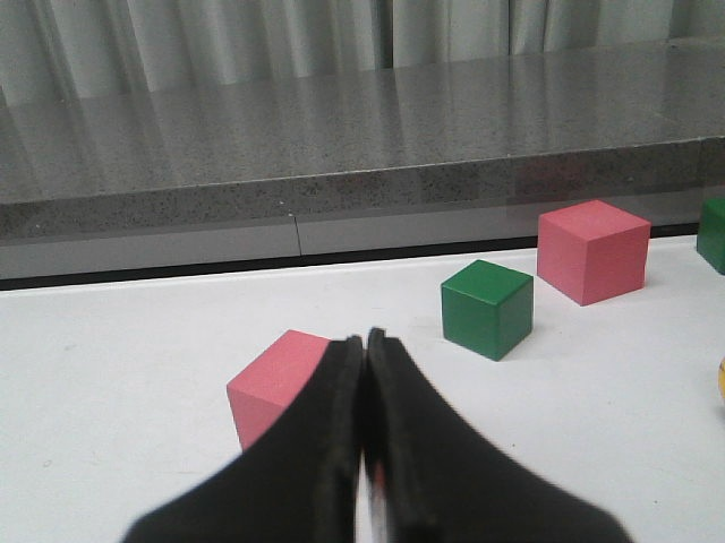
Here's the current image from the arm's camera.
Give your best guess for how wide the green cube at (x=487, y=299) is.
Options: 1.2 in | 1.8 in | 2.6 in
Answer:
2.6 in
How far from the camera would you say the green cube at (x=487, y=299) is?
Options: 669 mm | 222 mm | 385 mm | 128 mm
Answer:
385 mm
